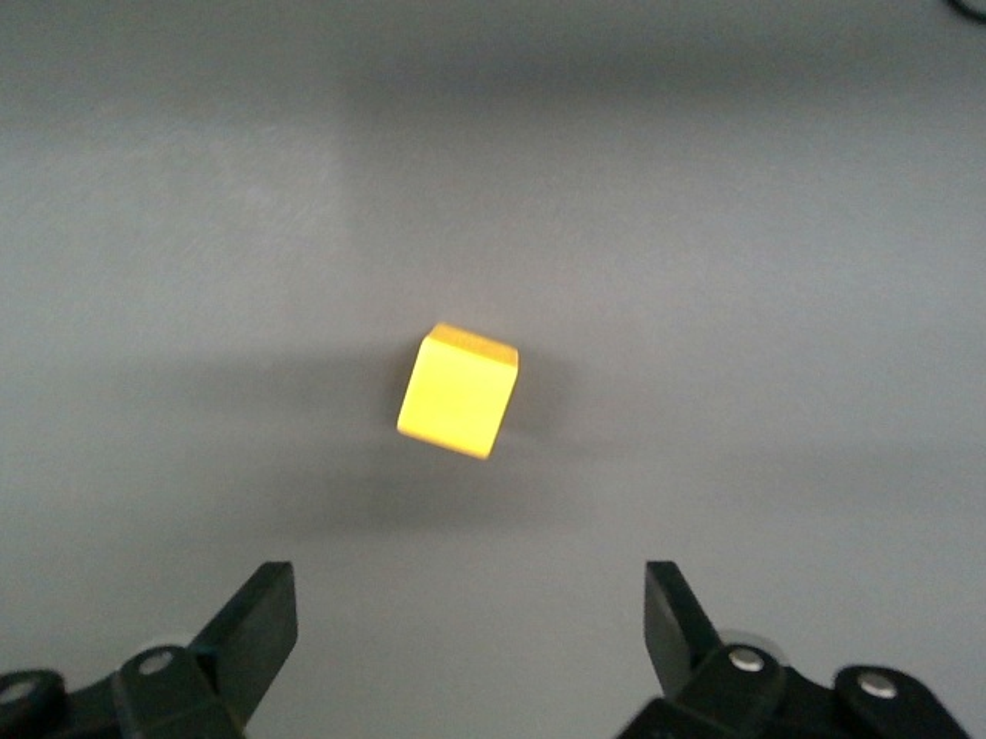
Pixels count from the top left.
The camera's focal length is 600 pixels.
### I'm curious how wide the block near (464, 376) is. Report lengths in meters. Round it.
0.05 m.

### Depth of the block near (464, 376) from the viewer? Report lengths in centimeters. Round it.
29 cm.

